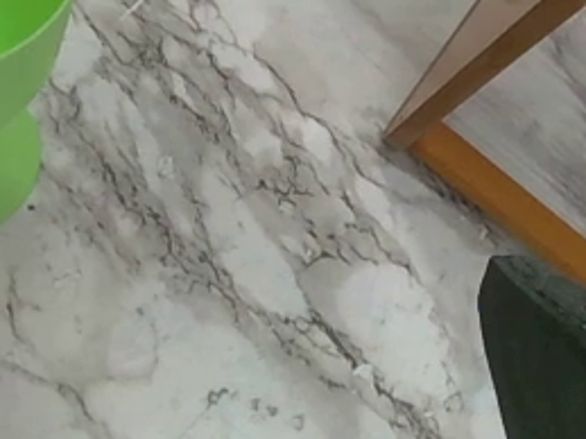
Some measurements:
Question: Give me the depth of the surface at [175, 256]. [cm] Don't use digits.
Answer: thirty-eight centimetres

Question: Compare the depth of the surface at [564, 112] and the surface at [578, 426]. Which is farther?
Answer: the surface at [564, 112]

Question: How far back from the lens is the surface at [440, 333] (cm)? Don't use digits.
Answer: forty-one centimetres

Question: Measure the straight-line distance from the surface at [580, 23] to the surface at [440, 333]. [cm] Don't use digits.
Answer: nineteen centimetres

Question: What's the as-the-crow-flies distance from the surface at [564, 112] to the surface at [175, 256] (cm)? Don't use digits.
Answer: twenty-two centimetres

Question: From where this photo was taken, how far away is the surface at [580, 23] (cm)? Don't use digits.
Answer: forty-eight centimetres

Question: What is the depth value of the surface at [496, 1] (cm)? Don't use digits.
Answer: forty centimetres

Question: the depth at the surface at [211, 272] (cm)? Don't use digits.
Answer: thirty-eight centimetres

